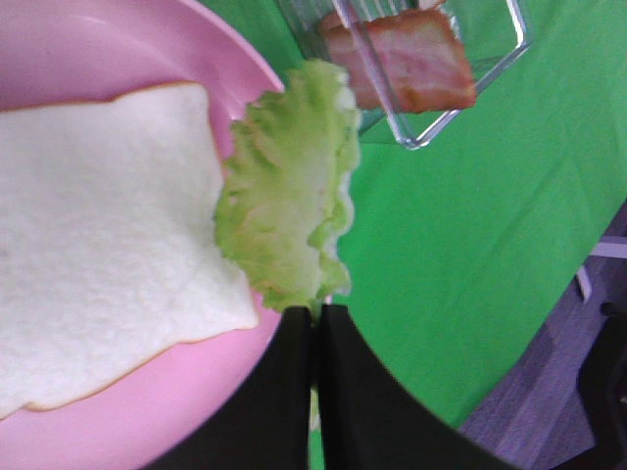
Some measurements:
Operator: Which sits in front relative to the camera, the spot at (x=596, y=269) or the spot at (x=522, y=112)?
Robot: spot at (x=522, y=112)
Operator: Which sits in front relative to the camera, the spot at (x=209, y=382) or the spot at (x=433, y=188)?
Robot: spot at (x=209, y=382)
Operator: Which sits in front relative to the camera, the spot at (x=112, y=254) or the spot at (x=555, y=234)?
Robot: spot at (x=112, y=254)
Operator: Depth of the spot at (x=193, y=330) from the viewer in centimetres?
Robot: 19.5
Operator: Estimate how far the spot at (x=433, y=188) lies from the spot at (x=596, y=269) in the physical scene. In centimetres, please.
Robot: 210.7
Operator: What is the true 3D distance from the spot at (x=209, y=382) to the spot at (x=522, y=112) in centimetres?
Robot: 31.2
